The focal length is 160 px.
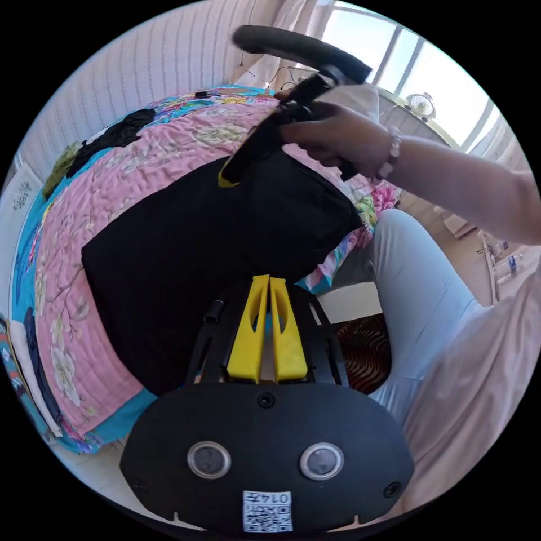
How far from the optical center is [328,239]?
326 millimetres

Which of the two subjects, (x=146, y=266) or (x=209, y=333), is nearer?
(x=209, y=333)

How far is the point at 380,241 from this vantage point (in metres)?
0.395

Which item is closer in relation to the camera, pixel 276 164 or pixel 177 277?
pixel 177 277

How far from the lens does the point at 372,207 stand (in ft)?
1.362

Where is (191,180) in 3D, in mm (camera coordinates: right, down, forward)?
(-192, -226, 304)

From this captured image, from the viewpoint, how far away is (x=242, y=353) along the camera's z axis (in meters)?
0.067

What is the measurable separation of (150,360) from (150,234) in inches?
8.85

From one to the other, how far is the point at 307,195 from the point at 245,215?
151 millimetres

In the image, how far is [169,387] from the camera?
0.647 feet

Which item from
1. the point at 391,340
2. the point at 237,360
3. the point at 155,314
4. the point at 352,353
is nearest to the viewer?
the point at 237,360

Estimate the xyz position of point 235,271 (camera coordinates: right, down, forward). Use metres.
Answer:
(-0.061, -0.009, 0.255)

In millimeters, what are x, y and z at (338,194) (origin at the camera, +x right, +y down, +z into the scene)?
(166, -206, 349)

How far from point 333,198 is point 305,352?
380mm

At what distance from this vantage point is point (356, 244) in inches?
16.55

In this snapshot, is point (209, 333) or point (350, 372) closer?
point (209, 333)

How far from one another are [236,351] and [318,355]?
0.038 meters

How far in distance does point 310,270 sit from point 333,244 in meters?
0.085

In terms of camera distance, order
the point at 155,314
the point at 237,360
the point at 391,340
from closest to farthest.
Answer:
the point at 237,360 → the point at 155,314 → the point at 391,340

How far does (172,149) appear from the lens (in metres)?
0.372

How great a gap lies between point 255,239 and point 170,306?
0.598 feet

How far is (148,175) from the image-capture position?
1.017 feet

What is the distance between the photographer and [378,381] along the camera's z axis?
26.8 centimetres
